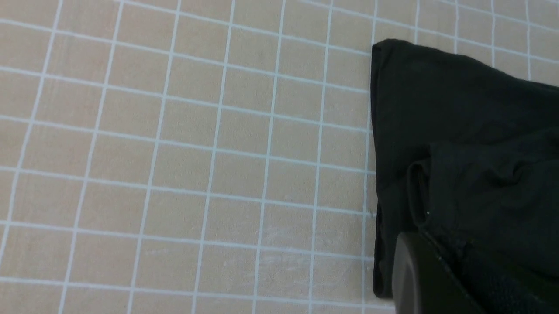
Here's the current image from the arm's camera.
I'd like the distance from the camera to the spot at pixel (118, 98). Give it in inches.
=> 13.6 in.
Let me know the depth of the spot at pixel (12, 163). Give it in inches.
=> Roughly 12.5 in.
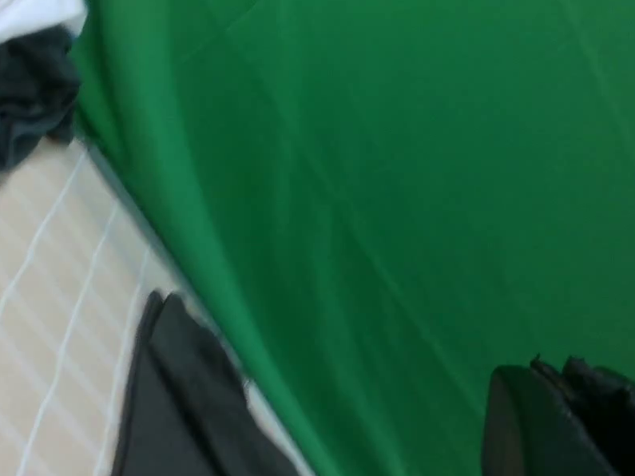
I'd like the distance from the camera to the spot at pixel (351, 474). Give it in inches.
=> 30.0 in.
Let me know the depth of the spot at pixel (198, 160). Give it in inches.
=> Roughly 24.9 in.
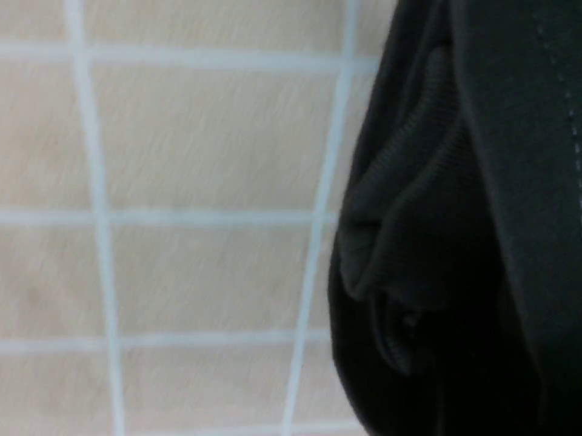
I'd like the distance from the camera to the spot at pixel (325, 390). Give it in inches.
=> 6.0 in.
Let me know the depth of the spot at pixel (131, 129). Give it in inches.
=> Roughly 4.0 in.
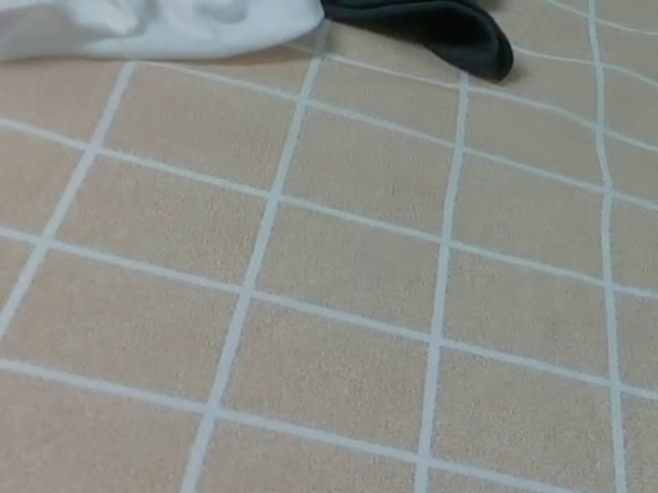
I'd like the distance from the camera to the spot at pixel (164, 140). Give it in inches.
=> 15.1 in.
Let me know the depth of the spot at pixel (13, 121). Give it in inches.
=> Roughly 14.9 in.
